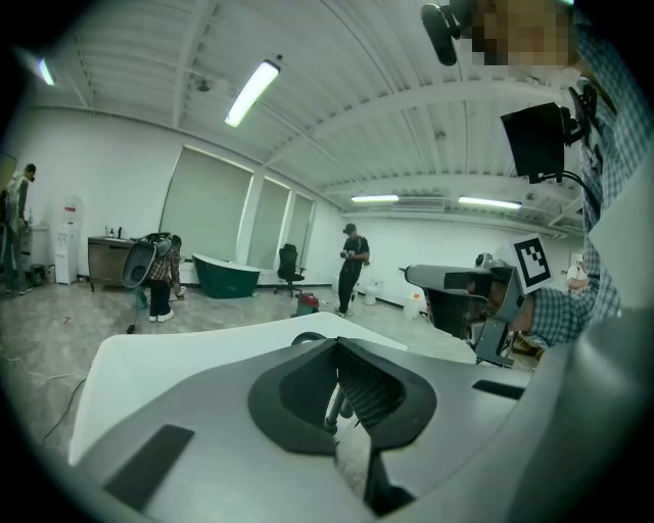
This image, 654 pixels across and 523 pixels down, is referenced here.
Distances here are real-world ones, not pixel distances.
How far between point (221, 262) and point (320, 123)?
10.433 ft

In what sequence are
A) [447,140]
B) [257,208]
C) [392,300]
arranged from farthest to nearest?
[392,300] → [257,208] → [447,140]

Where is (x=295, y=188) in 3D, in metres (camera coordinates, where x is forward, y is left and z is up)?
(4.118, 0.997, 2.070)

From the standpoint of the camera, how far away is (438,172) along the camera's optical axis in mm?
2457

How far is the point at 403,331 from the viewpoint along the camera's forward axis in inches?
108.49

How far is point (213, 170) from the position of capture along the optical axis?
2544mm

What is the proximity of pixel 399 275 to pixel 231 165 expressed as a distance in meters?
5.293

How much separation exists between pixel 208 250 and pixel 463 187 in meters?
5.424

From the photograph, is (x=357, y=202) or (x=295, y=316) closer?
(x=295, y=316)

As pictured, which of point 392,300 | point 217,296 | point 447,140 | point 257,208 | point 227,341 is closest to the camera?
point 227,341

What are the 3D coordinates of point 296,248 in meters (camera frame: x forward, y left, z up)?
(4.520, 1.008, 0.364)

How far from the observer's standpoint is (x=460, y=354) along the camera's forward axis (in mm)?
1861

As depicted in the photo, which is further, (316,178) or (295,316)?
(316,178)

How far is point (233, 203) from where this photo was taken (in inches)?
121.10

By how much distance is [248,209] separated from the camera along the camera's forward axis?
331.4 centimetres

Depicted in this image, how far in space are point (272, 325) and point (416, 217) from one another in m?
4.365

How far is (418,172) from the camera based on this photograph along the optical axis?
2726 mm

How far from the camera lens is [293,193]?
4113mm

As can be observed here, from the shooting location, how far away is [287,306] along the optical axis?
2917mm

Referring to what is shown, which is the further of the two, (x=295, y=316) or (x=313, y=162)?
(x=313, y=162)

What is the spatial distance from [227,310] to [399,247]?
4579 millimetres

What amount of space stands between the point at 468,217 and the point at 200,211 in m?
6.139

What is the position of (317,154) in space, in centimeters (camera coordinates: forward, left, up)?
(289.3, 28.7, 225.0)
